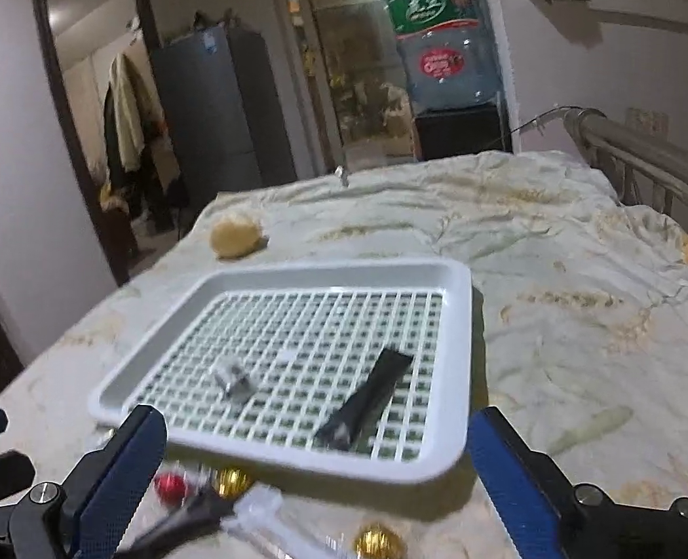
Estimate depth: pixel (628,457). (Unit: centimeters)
19.5 centimetres
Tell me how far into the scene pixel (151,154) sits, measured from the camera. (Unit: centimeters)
328.2 centimetres
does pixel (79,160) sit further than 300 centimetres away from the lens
no
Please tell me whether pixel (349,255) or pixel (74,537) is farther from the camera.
pixel (349,255)
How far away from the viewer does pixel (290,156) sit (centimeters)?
253.2 centimetres
